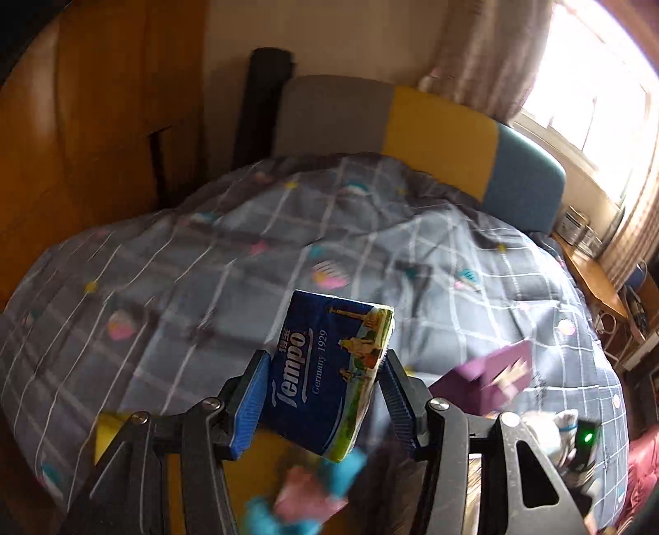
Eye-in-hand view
By my estimate, the grey checked bedspread seen at <206, 255> is 435 millimetres from the camera.
From the viewpoint of this photo, the purple carton seen at <486, 379> is 179 millimetres away.
From the viewpoint of this photo, the spot at pixel <447, 145> is 656 millimetres away.
The distance of the dark blue Tempo tissue pack seen at <338, 342> from the spot at pixel <447, 145> is about 831 millimetres.
